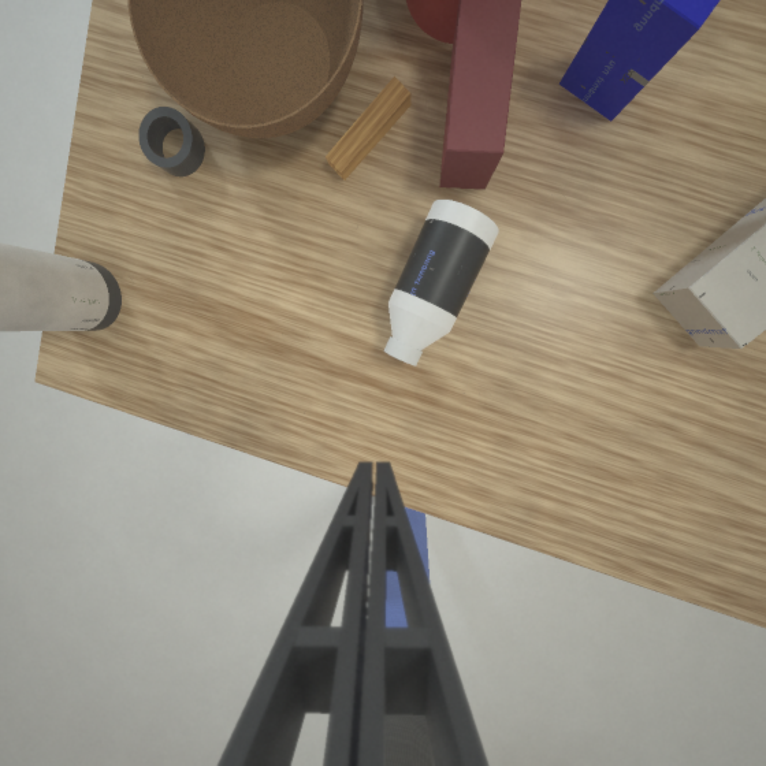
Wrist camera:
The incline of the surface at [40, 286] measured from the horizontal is 90 degrees.
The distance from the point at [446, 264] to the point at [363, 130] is 13.6 cm.
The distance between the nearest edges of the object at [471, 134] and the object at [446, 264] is 2.3 cm.
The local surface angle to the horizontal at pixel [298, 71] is 0 degrees.
